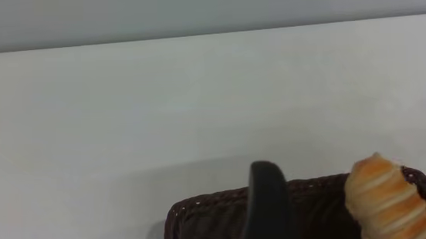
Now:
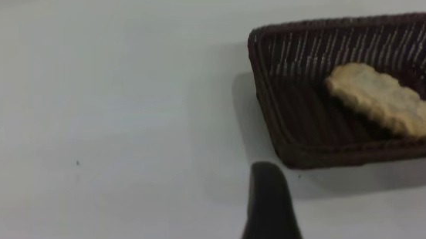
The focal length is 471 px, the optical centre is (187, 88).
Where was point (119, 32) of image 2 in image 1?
out of view
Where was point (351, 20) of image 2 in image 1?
[295, 185]
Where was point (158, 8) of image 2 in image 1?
[52, 112]
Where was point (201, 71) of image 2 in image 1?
[104, 220]
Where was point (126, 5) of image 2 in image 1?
[8, 108]
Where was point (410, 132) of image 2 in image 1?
out of view
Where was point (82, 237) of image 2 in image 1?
out of view
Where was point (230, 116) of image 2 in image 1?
out of view
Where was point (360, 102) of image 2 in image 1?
out of view
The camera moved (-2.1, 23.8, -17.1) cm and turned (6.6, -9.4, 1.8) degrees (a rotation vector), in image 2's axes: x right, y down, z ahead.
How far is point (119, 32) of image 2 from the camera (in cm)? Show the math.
Match in image 1: out of view, so can't triangulate
Depth by eye ≈ 74.4 cm
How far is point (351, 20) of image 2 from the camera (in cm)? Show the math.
Match in image 1: (295, 185)
Lens distortion: small
Without the rotation = (295, 185) rotated by (-6.6, 9.4, -1.8) degrees = (390, 245)
Parallax in y = 245 - 20 = 225 px
Pixels from centre = 245 - 88 = 157 px
Depth = (focal length × move down - pixels from centre × move ahead) / parallax = (471 × 23.8 - 157 × (-17.1)) / 225 = (11209.8 - (-2684.7)) / 225 = 13894.5 / 225 = 61.8 cm
